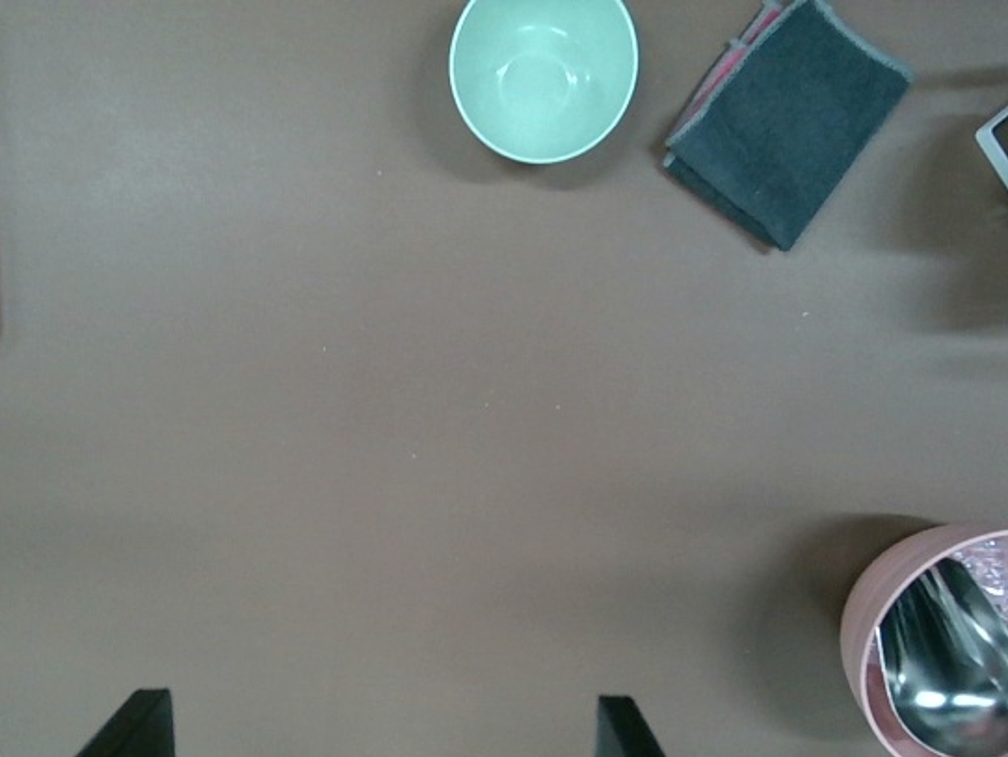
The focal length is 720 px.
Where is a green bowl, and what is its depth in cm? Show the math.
Position in the image: (542, 69)
Edges: (450, 81), (635, 81)
Size in the image = 635 - 450 = 185 px
Real size ≈ 11.8 cm
Distance from the camera = focal length × real size / size in the image = 720 × 11.8 / 185 = 45.9 cm
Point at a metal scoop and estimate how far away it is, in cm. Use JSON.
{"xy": [956, 670], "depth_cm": 51.5}
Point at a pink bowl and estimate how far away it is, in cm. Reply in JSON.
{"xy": [889, 575], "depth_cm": 50.2}
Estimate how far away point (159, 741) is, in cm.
14.3
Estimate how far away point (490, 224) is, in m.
0.523
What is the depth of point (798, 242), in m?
0.518
